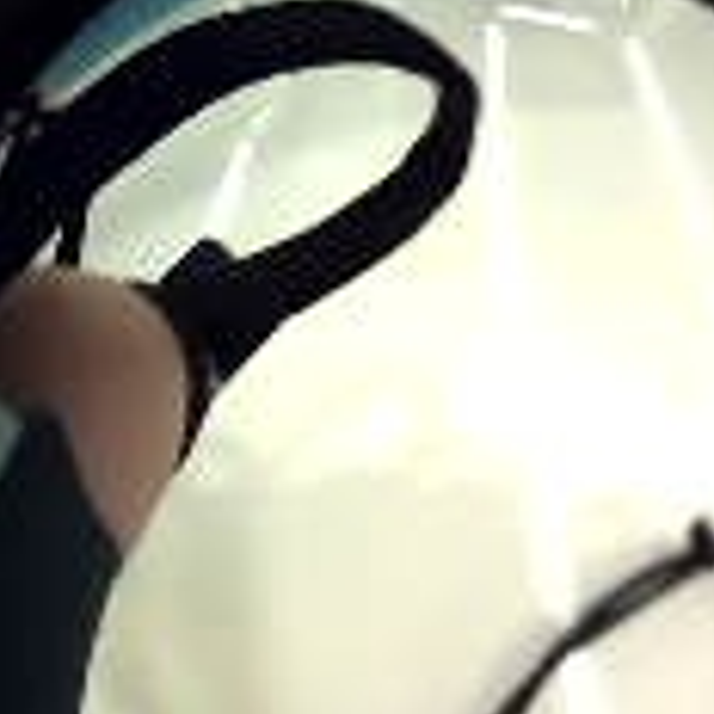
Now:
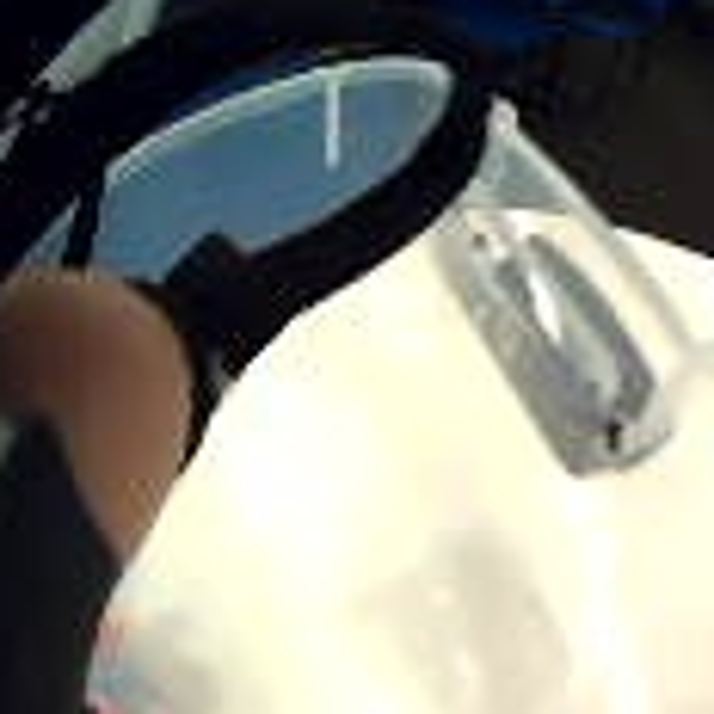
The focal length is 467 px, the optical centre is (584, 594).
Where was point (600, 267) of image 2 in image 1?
moved
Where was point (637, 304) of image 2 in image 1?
moved
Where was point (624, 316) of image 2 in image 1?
moved
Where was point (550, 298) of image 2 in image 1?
moved
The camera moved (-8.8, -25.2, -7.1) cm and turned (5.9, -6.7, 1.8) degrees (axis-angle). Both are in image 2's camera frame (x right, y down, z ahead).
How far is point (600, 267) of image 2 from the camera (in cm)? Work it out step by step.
Match in image 1: it moved, so can't triangulate
Depth ≈ 9.7 cm
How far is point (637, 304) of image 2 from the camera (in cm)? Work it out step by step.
Match in image 1: it moved, so can't triangulate
Depth ≈ 9.8 cm
